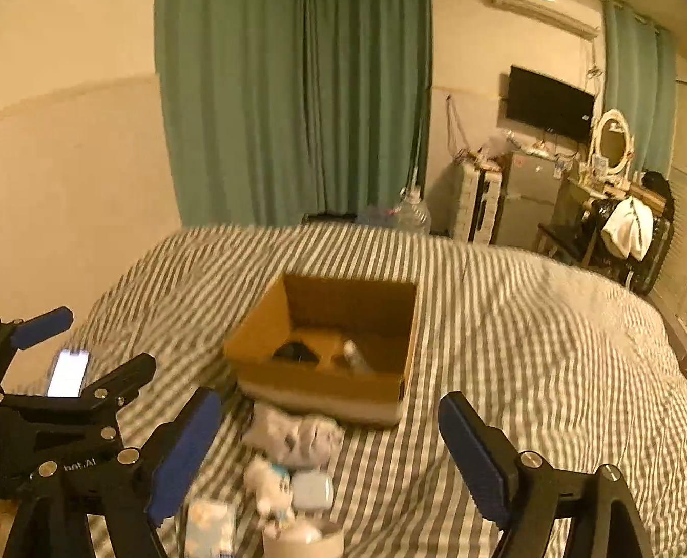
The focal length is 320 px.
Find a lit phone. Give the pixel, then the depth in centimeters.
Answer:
(67, 372), 39.0 centimeters

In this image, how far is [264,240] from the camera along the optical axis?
75.0cm

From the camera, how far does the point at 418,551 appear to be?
0.19 meters

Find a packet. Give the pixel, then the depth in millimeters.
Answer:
[210, 528], 225 millimeters

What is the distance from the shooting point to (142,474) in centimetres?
5.6

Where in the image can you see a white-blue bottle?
[272, 482]

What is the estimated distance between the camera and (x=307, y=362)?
445mm

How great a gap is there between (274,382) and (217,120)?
4.161 ft

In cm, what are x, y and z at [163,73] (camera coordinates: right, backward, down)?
(-60.7, -79.1, -73.4)

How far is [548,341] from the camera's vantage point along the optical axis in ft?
1.34

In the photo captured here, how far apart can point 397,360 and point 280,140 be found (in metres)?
1.80

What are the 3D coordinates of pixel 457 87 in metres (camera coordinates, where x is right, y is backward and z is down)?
(0.845, -1.922, -1.436)

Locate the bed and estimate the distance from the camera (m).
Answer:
(536, 372), 0.381 m

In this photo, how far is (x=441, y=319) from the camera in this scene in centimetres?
53.7

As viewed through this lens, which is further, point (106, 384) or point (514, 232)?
point (514, 232)

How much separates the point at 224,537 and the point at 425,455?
256mm

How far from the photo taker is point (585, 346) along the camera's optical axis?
38.3 cm

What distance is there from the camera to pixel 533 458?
0.216ft

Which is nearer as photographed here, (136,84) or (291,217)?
(136,84)

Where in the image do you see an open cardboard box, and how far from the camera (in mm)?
[249,345], 413 mm

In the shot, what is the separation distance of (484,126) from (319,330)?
2223mm

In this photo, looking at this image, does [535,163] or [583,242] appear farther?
[535,163]

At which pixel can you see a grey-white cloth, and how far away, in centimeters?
[294, 433], 30.7 centimeters
